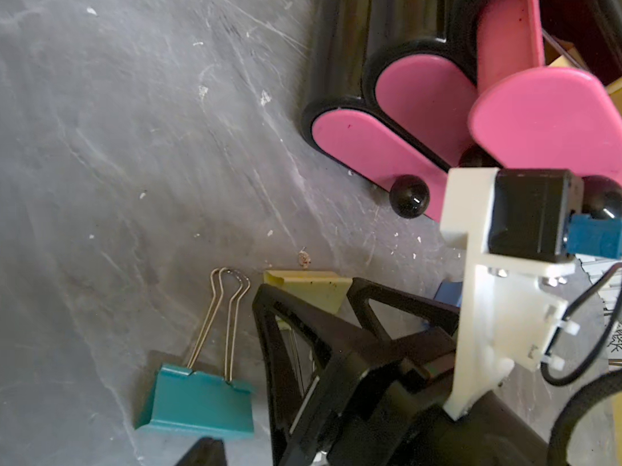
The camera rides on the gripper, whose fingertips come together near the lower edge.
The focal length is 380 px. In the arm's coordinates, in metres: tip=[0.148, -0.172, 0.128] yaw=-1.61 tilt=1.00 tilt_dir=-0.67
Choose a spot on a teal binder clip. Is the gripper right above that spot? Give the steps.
Teal binder clip: at (196, 397)
Where the gripper would land: (183, 415)
Offset right in the image ≈ 0.008 m
Offset up in the image ≈ 0.007 m
Image right, in the arm's axes = (cos(yaw), sin(yaw)) = (cos(-1.61), sin(-1.61)) = (-0.039, -0.999)
Image up, in the arm's axes = (-sin(yaw), cos(yaw)) = (0.999, -0.039)
Move = offset right × image right + offset up × image up = 0.008 × (-0.039, -0.999) + 0.007 × (0.999, -0.039) = (0.007, -0.008) m
Target = tip + move = (0.148, -0.172) + (0.007, -0.008) = (0.155, -0.180) m
Length of the move = √(0.007² + (-0.008)²) = 0.011 m
Lined up (within 0.02 m)? 0.011 < 0.02, so yes
